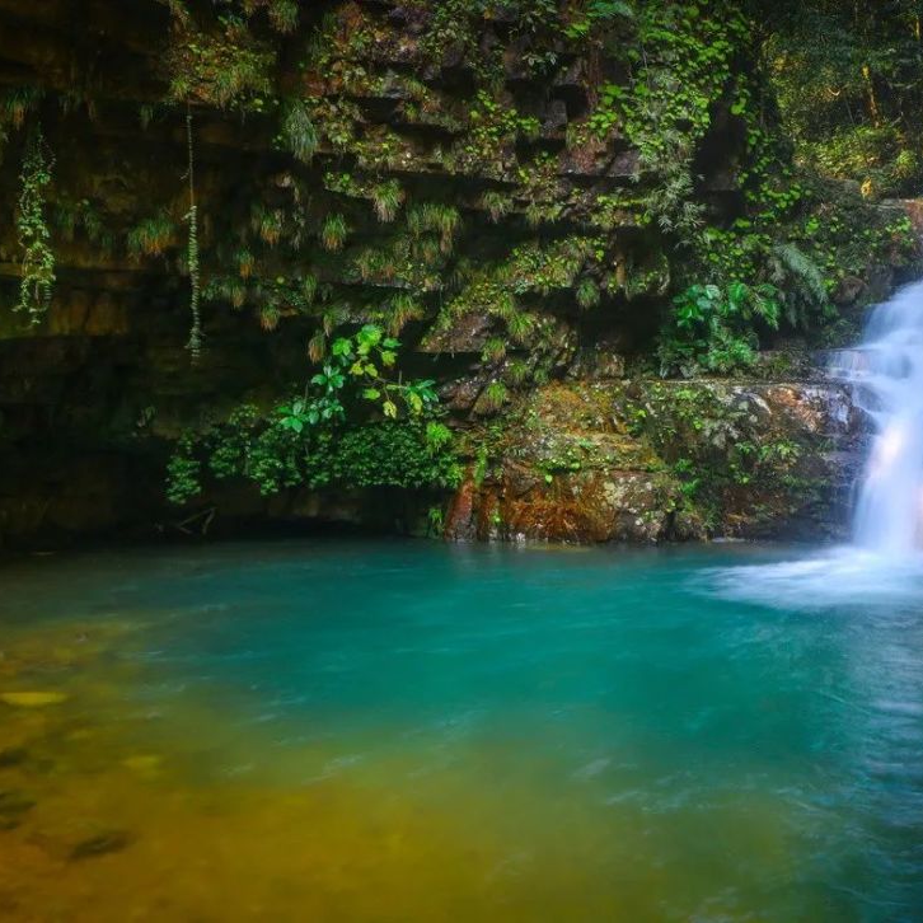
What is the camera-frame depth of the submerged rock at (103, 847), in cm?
376.6
